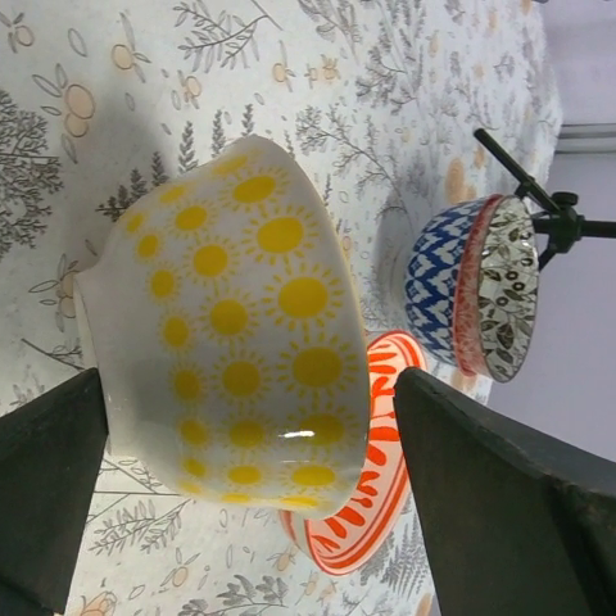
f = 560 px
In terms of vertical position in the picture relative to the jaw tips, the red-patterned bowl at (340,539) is further down.
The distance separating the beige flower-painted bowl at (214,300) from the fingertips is 0.031 metres.
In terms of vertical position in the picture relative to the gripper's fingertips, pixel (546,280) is further up.
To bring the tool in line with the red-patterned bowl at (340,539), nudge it right.
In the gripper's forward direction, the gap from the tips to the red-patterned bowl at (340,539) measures 0.008 metres.
